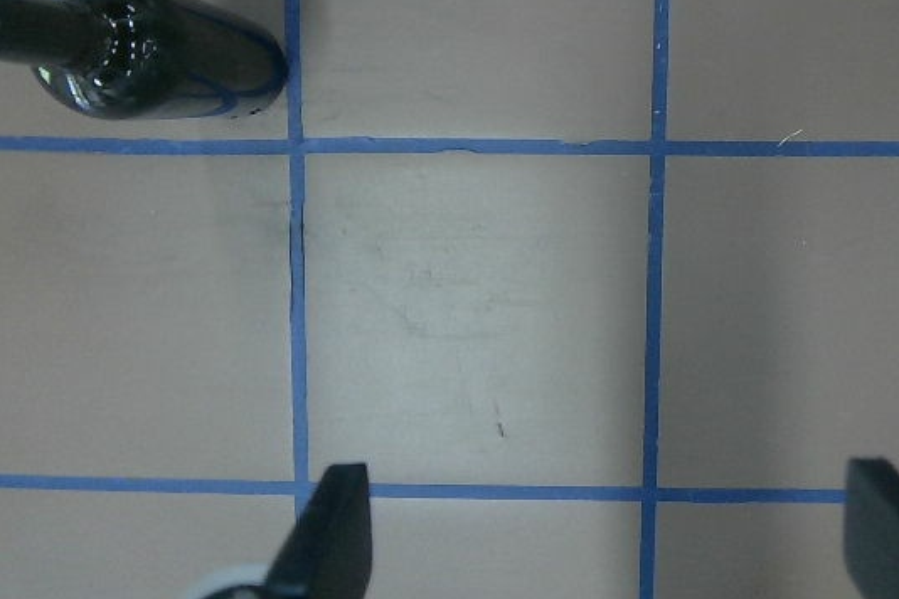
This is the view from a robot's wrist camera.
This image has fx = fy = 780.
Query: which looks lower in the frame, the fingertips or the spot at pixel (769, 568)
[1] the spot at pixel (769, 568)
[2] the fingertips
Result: 1
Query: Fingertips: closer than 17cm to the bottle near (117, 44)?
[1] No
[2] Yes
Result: 1
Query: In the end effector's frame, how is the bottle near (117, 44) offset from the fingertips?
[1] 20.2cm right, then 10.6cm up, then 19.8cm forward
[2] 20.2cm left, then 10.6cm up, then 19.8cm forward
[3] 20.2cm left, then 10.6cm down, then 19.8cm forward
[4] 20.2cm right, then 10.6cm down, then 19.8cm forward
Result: 2
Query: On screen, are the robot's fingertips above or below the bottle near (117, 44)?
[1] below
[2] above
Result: 1
